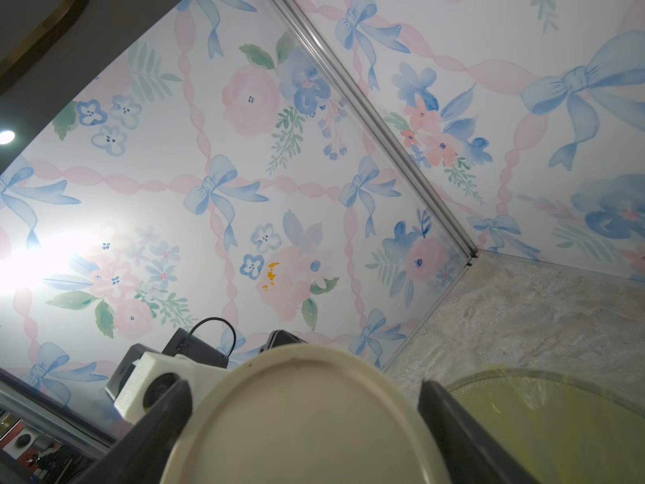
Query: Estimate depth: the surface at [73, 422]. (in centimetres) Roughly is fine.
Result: Estimated at 60cm.
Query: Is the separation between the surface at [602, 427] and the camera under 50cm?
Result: Yep
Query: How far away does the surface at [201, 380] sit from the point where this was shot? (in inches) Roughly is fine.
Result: About 7in from the camera.
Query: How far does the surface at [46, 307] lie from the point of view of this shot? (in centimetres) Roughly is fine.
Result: The camera is 55cm from the surface at [46, 307].
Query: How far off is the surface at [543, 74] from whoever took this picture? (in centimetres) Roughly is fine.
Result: Maybe 39cm.
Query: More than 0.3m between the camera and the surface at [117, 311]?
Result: Yep
